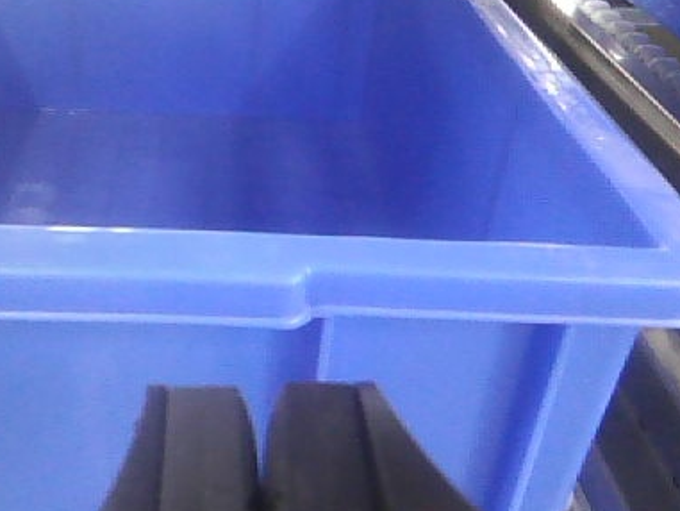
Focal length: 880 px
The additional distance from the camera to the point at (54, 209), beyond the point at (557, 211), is 222mm.
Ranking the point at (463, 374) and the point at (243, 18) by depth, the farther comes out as the point at (243, 18).
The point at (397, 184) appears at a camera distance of 572mm.
